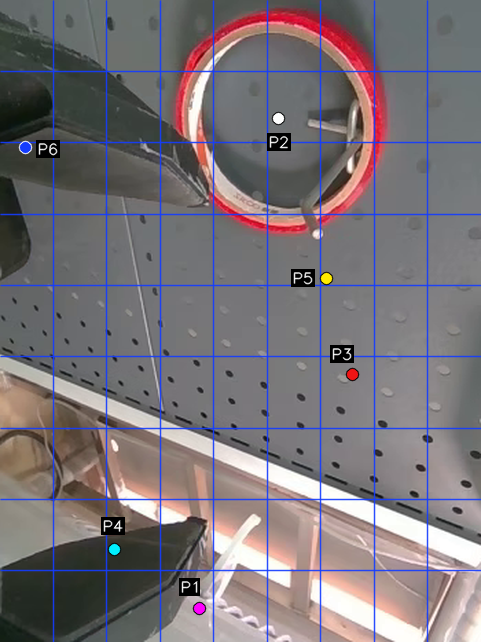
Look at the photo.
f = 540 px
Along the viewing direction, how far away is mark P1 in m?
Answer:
0.617
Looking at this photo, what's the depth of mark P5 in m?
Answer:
0.274
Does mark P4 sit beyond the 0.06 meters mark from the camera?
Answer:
yes
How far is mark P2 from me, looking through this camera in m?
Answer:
0.237
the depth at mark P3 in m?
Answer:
0.301
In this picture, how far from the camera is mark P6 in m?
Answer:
0.081
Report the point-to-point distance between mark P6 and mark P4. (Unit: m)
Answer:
0.079
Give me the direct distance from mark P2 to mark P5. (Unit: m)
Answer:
0.080
